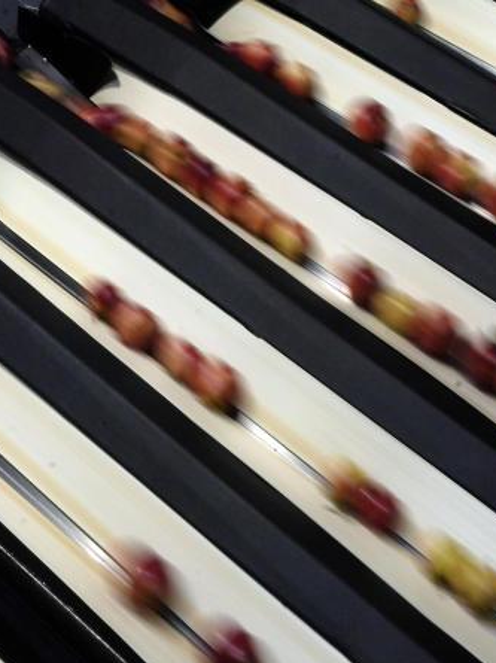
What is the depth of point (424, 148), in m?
2.35
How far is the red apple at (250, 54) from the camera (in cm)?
250.6
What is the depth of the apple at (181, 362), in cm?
206.1
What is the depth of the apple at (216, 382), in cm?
202.5
